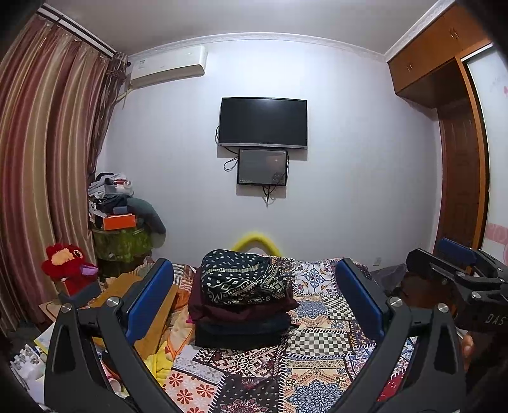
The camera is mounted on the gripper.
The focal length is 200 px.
1. Is the patchwork-patterned cover farther from the camera than the smaller dark screen, or is it the other way around? Answer in a sentence.
Between the patchwork-patterned cover and the smaller dark screen, the object deeper in the scene is the smaller dark screen.
2. Would you say the maroon folded garment at x=235, y=310 or the white air conditioner is farther from the camera? Answer in a sentence.
Comparing the maroon folded garment at x=235, y=310 with the white air conditioner, the object at greater depth is the white air conditioner.
3. Width across the smaller dark screen, please. Answer in a sentence.
The real width of the smaller dark screen is roughly 38.3 cm.
4. Along the viewing direction, how far away is the black folded garment at x=238, y=334? Answer in a sentence.
The z-distance from the camera to the black folded garment at x=238, y=334 is 39.0 cm.
